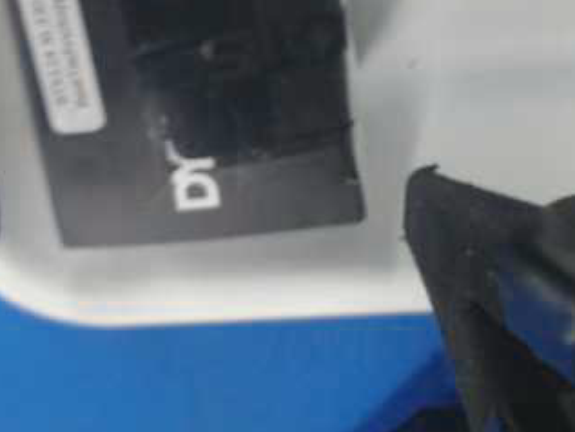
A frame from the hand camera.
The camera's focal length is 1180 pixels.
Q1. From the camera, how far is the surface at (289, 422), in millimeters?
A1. about 267 mm

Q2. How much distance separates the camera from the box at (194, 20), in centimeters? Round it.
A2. about 16 cm

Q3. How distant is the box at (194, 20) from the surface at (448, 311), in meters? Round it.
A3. about 0.05 m

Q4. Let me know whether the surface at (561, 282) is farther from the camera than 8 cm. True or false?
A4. true

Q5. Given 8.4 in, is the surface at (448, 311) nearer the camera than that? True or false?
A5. true

